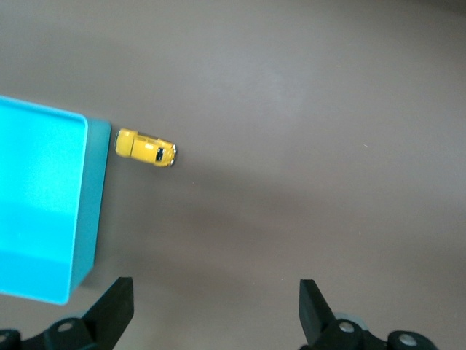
How far apart are the fingertips and the box, in cm?
Answer:
It's 40.5 cm.
